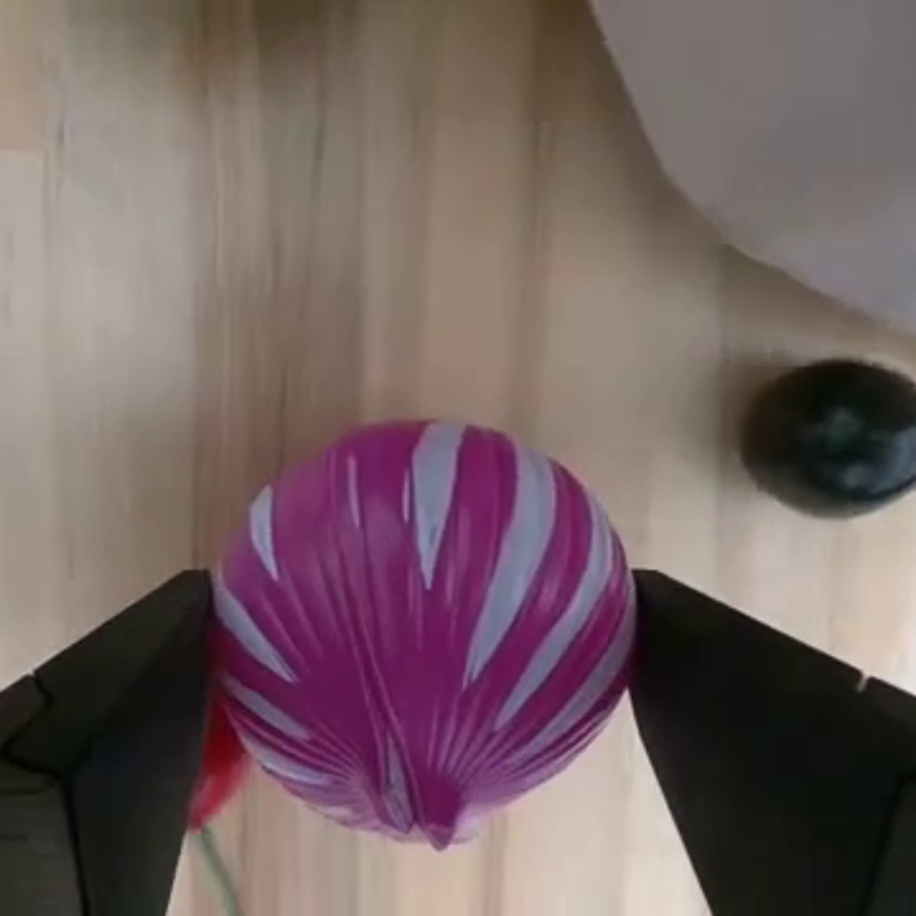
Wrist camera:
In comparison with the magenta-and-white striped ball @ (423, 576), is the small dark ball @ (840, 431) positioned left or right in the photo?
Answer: right
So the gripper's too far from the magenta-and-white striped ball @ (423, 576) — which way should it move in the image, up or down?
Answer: up
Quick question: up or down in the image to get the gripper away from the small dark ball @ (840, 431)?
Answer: down
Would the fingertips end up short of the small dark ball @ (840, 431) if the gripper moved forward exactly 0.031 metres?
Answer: No
